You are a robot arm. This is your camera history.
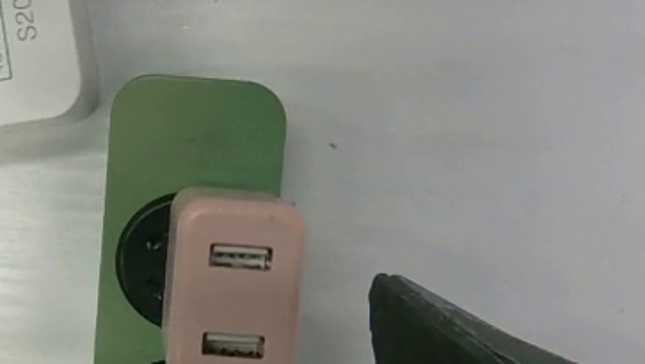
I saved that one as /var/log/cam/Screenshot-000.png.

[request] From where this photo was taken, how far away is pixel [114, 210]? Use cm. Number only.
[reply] 19.2
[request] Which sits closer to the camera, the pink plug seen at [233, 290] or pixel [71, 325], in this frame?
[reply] pink plug seen at [233, 290]
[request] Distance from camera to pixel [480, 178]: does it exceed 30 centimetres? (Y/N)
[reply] N
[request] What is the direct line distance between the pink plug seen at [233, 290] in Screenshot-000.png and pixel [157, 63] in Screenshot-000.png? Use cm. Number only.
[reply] 9.3
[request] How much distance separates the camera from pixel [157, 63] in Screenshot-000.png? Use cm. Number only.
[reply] 22.0
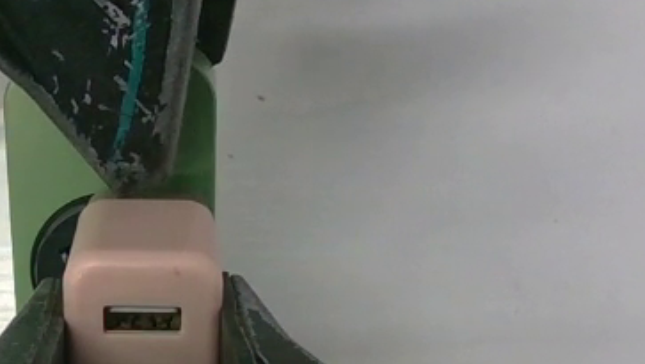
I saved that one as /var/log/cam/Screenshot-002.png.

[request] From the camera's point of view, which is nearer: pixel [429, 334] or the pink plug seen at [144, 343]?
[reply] pink plug seen at [144, 343]
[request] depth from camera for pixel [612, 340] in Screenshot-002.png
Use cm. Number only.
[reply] 26.4
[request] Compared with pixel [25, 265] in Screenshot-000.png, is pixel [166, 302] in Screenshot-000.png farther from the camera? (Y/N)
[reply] N
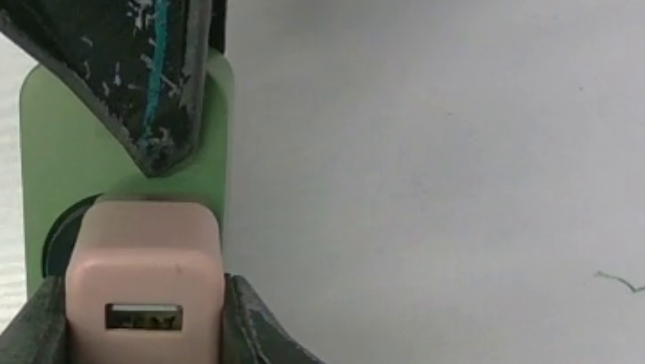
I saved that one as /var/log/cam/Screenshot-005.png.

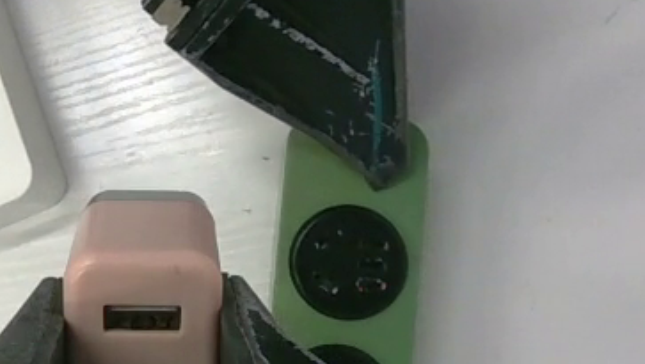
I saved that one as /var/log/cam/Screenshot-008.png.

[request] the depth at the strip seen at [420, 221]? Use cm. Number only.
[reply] 26.0
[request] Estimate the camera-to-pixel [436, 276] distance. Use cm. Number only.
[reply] 28.4
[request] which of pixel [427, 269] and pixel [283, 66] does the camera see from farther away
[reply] pixel [427, 269]
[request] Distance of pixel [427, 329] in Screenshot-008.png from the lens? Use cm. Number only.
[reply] 28.2
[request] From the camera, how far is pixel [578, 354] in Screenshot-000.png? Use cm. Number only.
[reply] 24.9
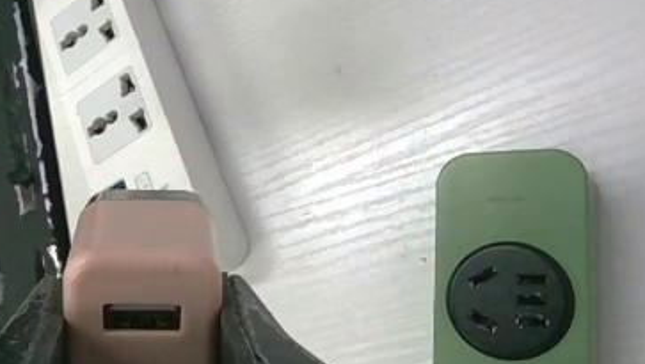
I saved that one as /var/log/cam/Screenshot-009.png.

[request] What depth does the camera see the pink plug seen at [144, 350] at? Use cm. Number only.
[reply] 11.9
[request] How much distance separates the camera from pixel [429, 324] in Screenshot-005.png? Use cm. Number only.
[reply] 25.8
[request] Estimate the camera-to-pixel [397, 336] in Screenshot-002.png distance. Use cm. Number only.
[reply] 25.5
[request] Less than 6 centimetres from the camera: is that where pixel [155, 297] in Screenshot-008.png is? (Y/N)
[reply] N
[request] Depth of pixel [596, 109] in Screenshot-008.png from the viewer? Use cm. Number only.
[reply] 28.8
